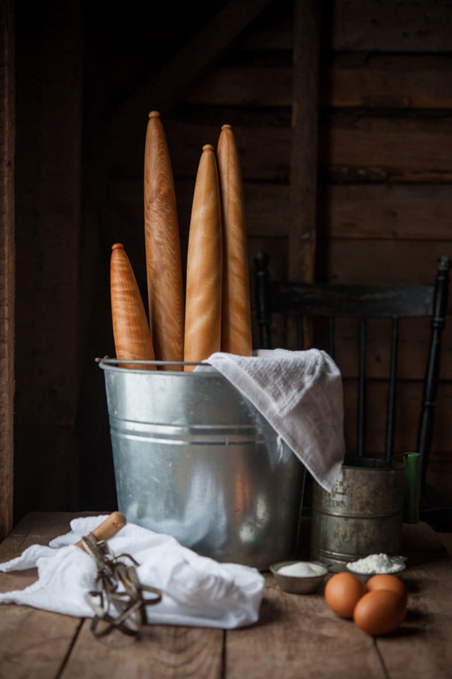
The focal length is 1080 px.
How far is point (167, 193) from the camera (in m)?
1.406
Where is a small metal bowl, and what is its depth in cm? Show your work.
Pixel: (298, 579)
Opposite edges: (273, 576), (323, 580)
Size in pixels = sqrt((323 - 273)^2 + (580 - 576)^2) = 50 px
Actual size: about 5.8 cm
Depth = focal length * actual size / size in pixels = 1080 * 5.8 / 50 = 125.3 cm
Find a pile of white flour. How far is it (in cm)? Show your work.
Pixel: (374, 564)
Opposite edges: (346, 566), (399, 563)
Size in pixels = sqrt((399 - 346)^2 + (566 - 563)^2) = 53 px
Actual size: about 6.2 cm
Depth = focal length * actual size / size in pixels = 1080 * 6.2 / 53 = 126.3 cm
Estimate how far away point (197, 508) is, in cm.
129.7
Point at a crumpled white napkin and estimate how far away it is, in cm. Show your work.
Pixel: (294, 402)
Opposite edges: (224, 352), (343, 460)
Size in pixels = sqrt((343 - 224)^2 + (460 - 352)^2) = 161 px
Actual size: about 19.4 cm
Depth = focal length * actual size / size in pixels = 1080 * 19.4 / 161 = 130.1 cm
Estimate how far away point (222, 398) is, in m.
1.287
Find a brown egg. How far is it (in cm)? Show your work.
Pixel: (379, 612)
Opposite edges: (354, 620), (405, 604)
Size in pixels = sqrt((405 - 354)^2 + (620 - 604)^2) = 53 px
Actual size: about 5.6 cm
Depth = focal length * actual size / size in pixels = 1080 * 5.6 / 53 = 114.1 cm
